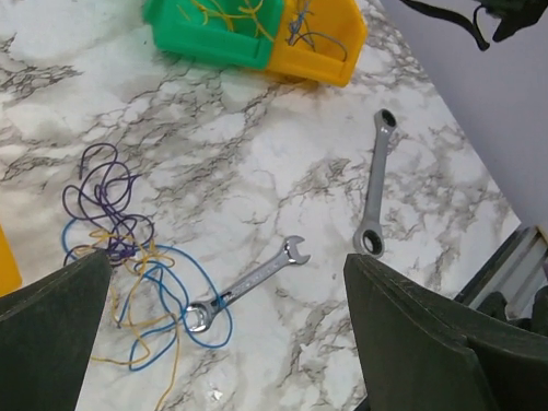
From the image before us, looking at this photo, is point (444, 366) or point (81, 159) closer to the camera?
point (444, 366)

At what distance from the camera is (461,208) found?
61.5 cm

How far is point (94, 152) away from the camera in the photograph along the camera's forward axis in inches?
13.36

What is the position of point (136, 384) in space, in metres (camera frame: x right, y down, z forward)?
(-0.096, 0.124, 0.290)

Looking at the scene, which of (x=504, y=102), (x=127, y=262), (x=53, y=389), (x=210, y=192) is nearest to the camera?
(x=53, y=389)

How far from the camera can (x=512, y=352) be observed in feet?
0.213

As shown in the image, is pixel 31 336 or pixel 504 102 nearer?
pixel 31 336

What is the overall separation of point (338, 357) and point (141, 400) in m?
0.186

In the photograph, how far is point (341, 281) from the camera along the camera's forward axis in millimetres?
435

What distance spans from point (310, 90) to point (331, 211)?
0.527 feet

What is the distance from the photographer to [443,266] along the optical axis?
54.1 centimetres

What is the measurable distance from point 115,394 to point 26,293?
21.3cm

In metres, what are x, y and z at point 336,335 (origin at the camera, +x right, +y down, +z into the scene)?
(0.058, 0.122, 0.405)

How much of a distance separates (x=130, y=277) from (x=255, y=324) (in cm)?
11.2

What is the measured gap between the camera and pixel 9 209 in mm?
287

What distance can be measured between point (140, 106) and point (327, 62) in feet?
0.737

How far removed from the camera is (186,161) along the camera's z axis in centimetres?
38.6

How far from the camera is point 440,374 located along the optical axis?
8.2 cm

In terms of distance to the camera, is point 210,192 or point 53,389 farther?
point 210,192

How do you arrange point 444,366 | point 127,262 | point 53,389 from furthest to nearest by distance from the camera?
point 127,262, point 53,389, point 444,366

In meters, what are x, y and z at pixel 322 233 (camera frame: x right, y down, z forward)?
(0.049, 0.029, 0.447)

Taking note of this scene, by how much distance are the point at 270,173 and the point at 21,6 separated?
0.878 ft

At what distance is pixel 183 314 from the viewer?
1.073 feet
